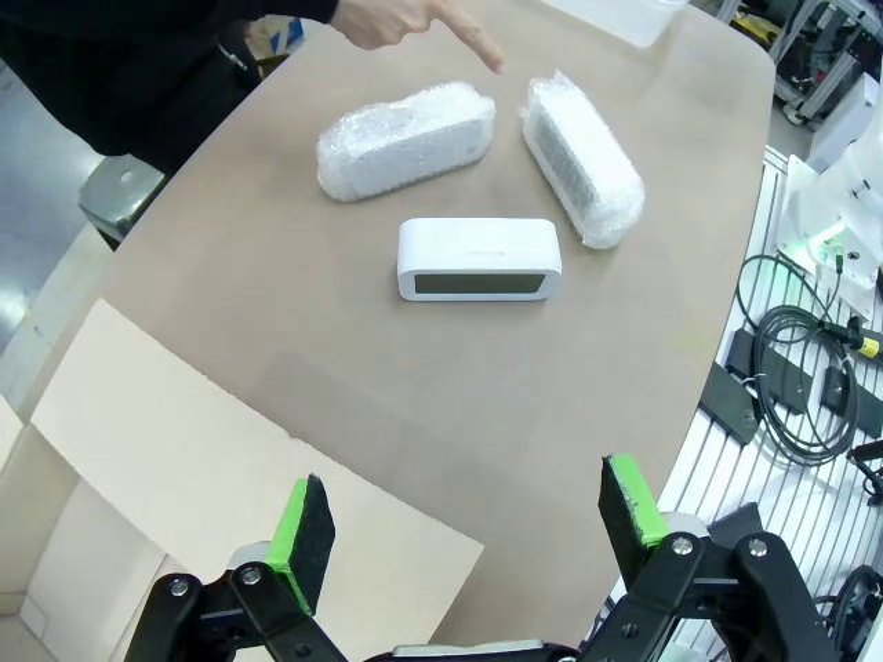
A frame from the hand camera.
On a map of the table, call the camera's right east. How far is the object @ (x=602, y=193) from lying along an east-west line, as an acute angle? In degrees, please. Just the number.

71

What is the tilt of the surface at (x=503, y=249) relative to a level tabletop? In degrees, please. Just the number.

0

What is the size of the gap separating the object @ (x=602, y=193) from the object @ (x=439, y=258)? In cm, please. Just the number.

4.2

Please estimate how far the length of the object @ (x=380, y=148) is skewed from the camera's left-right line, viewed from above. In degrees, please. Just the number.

24

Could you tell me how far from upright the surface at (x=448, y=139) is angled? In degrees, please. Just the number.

2

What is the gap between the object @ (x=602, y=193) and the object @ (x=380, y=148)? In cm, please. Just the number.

3.5

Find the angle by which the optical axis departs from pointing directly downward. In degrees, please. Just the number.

18

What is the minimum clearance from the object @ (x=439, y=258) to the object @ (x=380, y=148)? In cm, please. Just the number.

7.4

